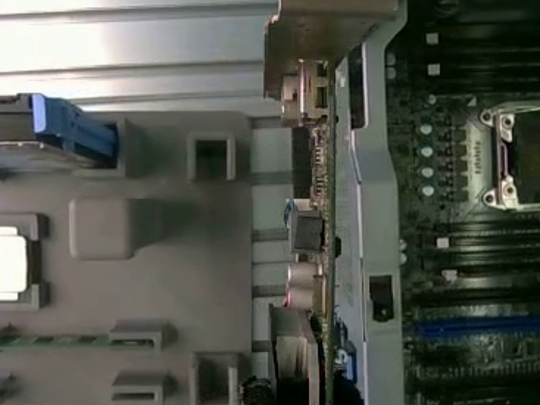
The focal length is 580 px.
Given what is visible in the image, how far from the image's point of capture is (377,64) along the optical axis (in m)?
0.261

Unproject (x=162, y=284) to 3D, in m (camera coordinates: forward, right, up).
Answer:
(0.406, -0.075, -0.058)

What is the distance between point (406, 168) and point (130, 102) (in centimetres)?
19.8

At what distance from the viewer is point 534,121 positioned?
396 millimetres

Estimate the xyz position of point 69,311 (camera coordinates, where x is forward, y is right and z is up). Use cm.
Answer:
(40.4, -14.0, -7.7)

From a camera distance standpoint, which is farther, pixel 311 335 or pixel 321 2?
pixel 311 335

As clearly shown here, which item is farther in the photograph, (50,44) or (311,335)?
(50,44)

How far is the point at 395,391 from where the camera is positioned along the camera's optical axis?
24.5cm

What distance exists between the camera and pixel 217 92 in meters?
0.412

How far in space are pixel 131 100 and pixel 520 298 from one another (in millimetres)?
304

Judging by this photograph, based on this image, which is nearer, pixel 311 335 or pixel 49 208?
pixel 311 335

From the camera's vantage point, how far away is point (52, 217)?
0.403 m

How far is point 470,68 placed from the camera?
395 mm

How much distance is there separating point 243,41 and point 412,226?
0.174 m

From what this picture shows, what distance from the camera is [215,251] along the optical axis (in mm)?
407

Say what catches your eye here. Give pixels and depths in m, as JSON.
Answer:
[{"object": "grey plastic parts holder", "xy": [100, 296], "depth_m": 0.405}, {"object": "gpu", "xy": [312, 296], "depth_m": 0.157}]

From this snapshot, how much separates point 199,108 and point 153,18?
2.77 inches

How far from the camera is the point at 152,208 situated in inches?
15.40
